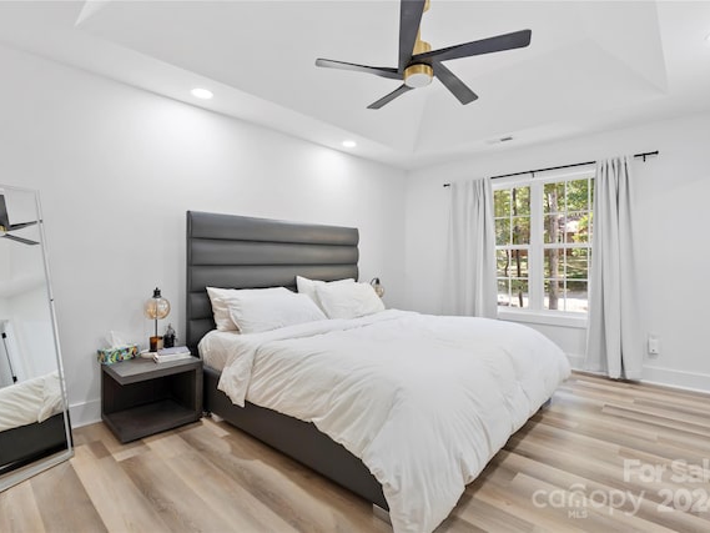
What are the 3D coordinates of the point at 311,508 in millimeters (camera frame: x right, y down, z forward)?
(-204, 1132, 1777)

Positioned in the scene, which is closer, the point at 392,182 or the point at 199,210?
the point at 199,210

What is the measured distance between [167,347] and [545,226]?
4112 mm

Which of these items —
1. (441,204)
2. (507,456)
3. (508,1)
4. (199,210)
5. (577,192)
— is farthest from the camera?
(441,204)

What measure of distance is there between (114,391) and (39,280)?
0.93 metres

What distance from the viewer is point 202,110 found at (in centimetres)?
330

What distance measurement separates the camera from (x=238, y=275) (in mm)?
3393

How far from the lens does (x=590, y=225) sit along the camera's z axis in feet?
13.5

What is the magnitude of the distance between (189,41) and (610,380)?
4616 millimetres

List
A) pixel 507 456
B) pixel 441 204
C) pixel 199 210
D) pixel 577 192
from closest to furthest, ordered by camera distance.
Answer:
1. pixel 507 456
2. pixel 199 210
3. pixel 577 192
4. pixel 441 204

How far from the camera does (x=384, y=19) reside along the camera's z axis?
2880 millimetres

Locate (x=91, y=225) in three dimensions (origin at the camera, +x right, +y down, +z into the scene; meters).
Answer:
(-1.88, -0.29, 2.70)

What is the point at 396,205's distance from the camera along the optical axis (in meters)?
5.37

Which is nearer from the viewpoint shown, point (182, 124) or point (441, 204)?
point (182, 124)

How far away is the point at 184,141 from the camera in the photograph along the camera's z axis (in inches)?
125

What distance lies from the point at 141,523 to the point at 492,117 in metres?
4.21

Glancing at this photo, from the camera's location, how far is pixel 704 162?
3.44 metres

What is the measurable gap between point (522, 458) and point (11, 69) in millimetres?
3961

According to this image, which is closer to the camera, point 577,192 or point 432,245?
point 577,192

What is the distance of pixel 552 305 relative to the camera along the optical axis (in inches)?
173

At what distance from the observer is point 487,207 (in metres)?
4.63

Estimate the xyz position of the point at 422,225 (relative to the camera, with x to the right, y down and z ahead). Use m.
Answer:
(0.94, -0.58, 5.34)

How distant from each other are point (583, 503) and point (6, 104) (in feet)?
13.0
